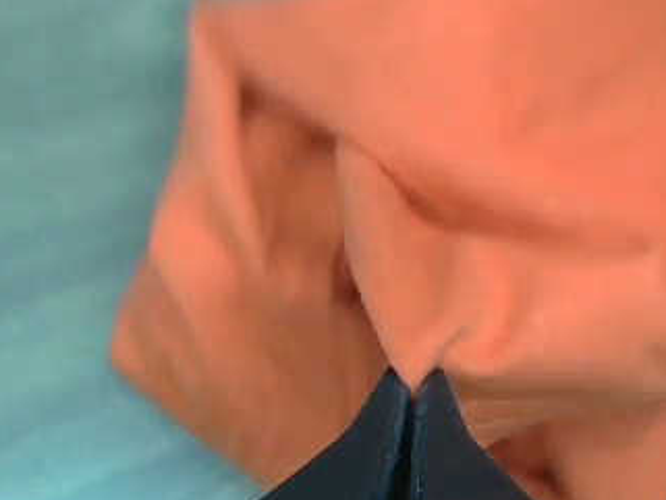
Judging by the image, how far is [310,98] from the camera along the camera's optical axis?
9.74 inches

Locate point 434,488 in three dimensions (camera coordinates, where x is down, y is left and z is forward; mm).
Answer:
(26, -11, 87)

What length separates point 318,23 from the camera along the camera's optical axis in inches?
10.51

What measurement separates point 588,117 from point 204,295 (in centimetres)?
14.4

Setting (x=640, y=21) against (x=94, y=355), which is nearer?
(x=94, y=355)

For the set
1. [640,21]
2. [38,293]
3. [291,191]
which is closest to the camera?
[291,191]

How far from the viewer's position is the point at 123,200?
0.933ft

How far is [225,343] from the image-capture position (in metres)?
0.221

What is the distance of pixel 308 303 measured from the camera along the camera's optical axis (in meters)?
0.230

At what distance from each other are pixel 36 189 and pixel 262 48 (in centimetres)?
9.0

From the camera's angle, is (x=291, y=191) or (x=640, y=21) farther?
(x=640, y=21)

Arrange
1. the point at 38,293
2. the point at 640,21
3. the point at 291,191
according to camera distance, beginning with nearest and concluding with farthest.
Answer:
the point at 291,191 < the point at 38,293 < the point at 640,21

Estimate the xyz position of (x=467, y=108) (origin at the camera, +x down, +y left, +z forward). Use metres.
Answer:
(-0.047, -0.045, 0.269)

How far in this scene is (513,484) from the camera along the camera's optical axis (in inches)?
3.48

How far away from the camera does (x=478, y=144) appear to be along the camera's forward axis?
26.2cm

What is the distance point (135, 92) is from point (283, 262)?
104 millimetres

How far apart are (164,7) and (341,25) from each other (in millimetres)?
81

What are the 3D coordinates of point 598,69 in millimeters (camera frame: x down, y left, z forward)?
(-65, -95, 284)

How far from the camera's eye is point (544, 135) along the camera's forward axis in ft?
0.886

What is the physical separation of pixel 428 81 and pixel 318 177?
0.170 ft

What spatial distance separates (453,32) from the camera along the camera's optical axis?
282 mm

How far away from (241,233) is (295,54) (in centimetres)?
6.4
